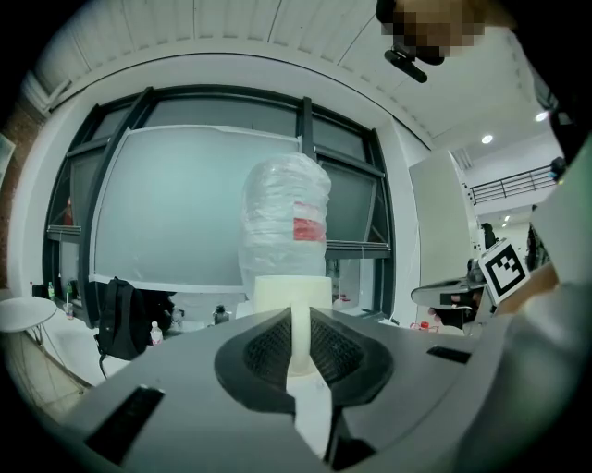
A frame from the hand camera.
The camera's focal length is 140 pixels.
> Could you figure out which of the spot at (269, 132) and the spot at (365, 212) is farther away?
The spot at (365, 212)
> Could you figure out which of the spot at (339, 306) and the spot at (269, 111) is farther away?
The spot at (339, 306)
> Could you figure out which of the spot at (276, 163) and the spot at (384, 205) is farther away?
The spot at (384, 205)
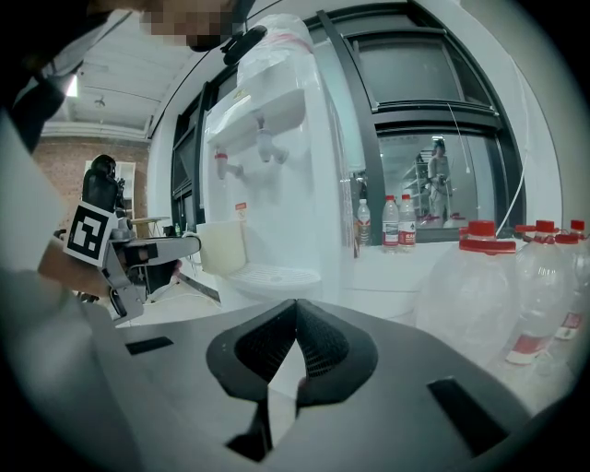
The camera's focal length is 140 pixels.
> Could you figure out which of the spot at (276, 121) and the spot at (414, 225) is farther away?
The spot at (414, 225)
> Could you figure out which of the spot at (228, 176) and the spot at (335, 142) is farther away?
The spot at (228, 176)
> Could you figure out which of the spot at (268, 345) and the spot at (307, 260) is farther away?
The spot at (307, 260)
